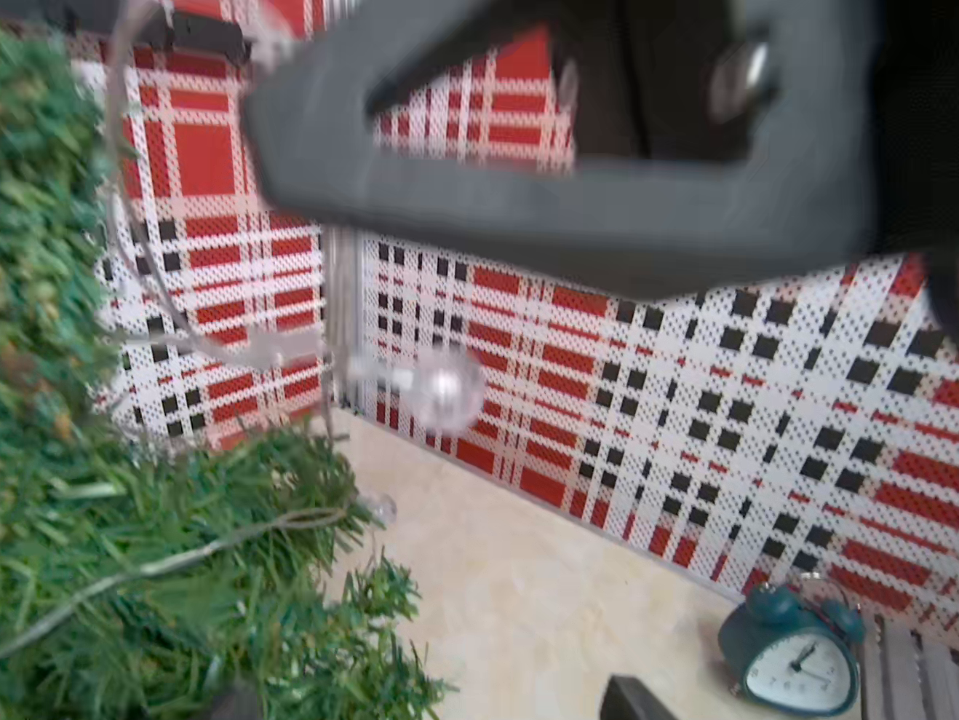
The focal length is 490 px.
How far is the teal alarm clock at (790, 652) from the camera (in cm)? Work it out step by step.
Physical size: about 8.9 cm
Endpoints: (776, 708), (805, 600)
Size in the image = sqrt((805 - 776)^2 + (708 - 600)^2) = 112 px
Distance from the camera = focal length * physical size / size in the image = 490 * 8.9 / 112 = 38.9 cm
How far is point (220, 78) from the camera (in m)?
0.55
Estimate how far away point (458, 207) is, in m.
0.06
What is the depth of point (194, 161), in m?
0.56
